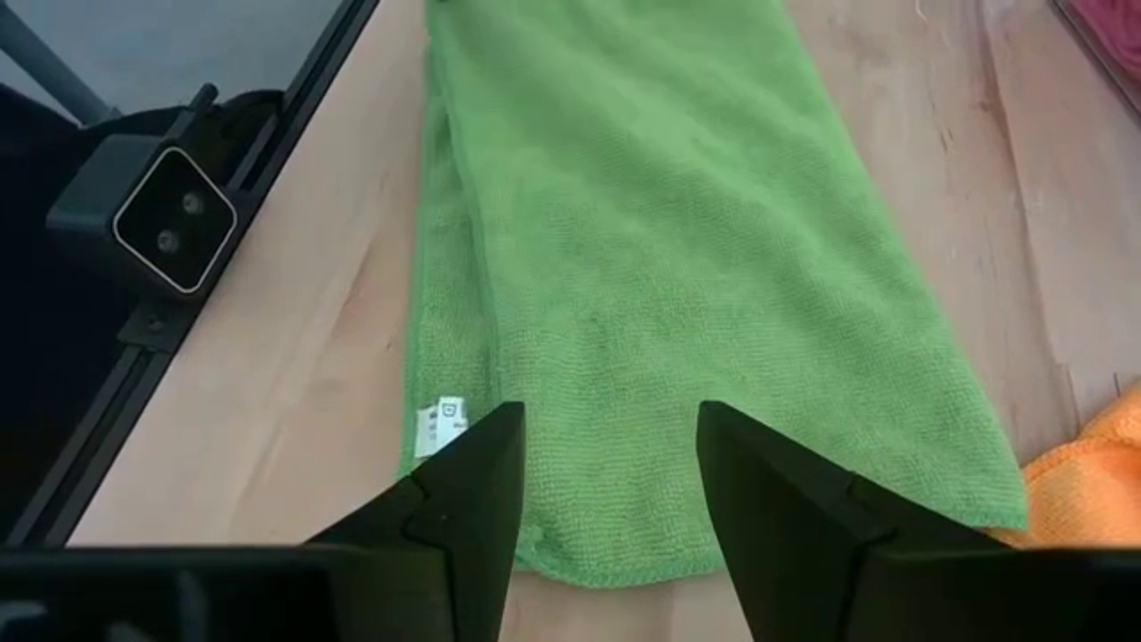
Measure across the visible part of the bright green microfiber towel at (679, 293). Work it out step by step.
True span ~ 20.2 cm
Edge pixels: (416, 293), (927, 293)
Apparent span = 927 - 416 = 511 px
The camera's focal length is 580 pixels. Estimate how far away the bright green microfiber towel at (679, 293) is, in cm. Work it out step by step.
Distance from the camera = focal length * true span / apparent span = 580 * 20.2 / 511 = 22.9 cm
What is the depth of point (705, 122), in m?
0.274
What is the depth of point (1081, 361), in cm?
22.0
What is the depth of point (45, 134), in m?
0.278
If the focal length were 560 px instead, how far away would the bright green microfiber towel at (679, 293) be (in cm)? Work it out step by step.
Distance from the camera = focal length * true span / apparent span = 560 * 20.2 / 511 = 22.1 cm
